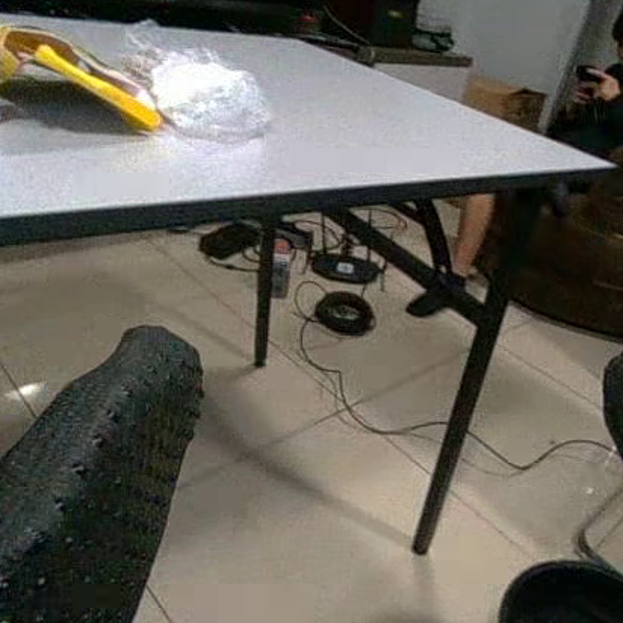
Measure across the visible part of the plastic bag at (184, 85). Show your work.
Physical size ≈ 14.2 cm
Edge pixels: (127, 57), (266, 127)
Size in the image = √((266 - 127)² + (127 - 57)²) = 156 px
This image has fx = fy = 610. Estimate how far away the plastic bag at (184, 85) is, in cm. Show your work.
Distance from the camera = focal length · physical size / size in the image = 610 · 14.2 / 156 = 55.5 cm
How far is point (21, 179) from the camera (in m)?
0.40
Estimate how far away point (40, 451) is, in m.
0.07
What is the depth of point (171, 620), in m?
0.87
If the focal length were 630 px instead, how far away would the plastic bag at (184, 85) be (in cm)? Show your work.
Distance from the camera = focal length · physical size / size in the image = 630 · 14.2 / 156 = 57.3 cm
